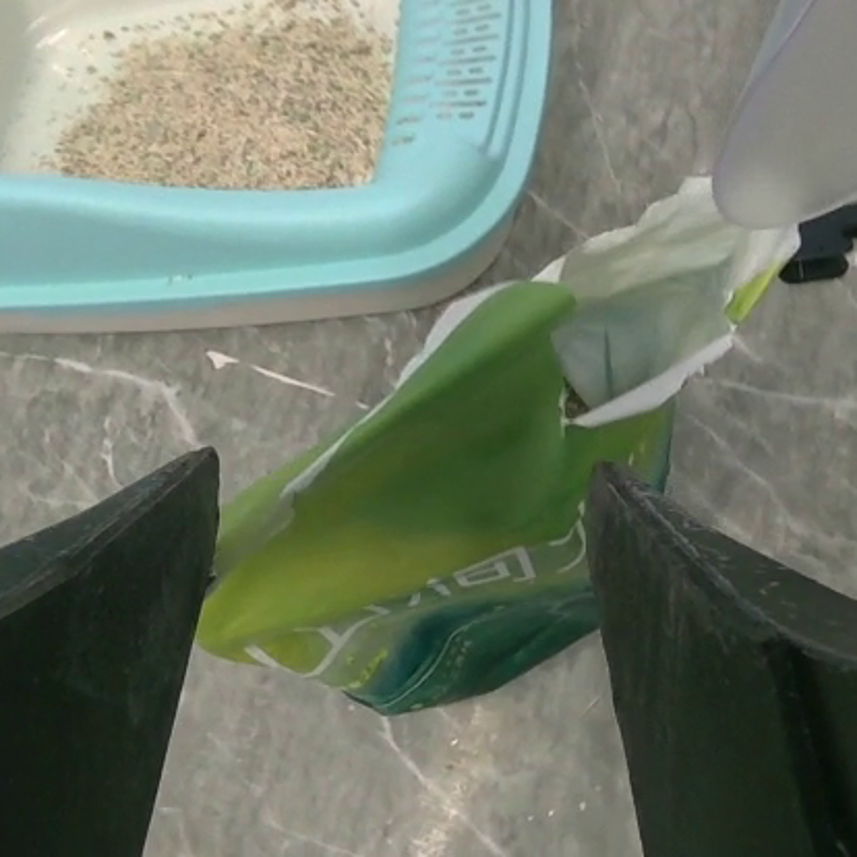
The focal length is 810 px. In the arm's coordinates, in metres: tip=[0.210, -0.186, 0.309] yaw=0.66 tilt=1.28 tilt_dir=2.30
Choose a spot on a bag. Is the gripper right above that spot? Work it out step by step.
Bag: at (402, 568)
Where the gripper would land: (502, 575)
Offset right in the image: about -0.025 m
Offset up in the image: about -0.001 m
Image right, in the arm's axes = (cos(yaw), sin(yaw)) = (cos(0.66), sin(0.66)) = (0.790, 0.613)
Image up, in the arm's axes = (-sin(yaw), cos(yaw)) = (-0.613, 0.790)
Move = offset right * image right + offset up * image up = -0.025 * (0.790, 0.613) + (-0.001) * (-0.613, 0.790) = (-0.019, -0.016) m
New position = tip + move = (0.210, -0.186) + (-0.019, -0.016) = (0.191, -0.202) m
Distance to move = sqrt((-0.019)^2 + (-0.016)^2) = 0.025 m
Lined up (within 0.02 m)? 0.025 >= 0.02, so no
